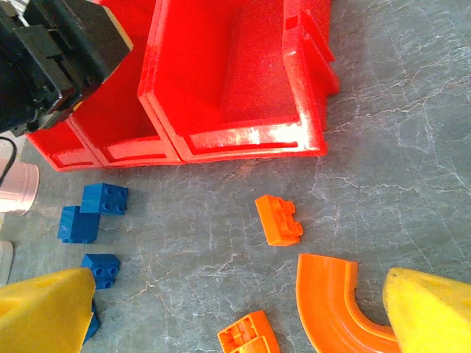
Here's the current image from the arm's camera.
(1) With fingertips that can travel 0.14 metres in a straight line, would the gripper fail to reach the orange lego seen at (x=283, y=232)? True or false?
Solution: false
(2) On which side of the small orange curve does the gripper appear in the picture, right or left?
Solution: left
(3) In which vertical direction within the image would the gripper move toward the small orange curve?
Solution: down
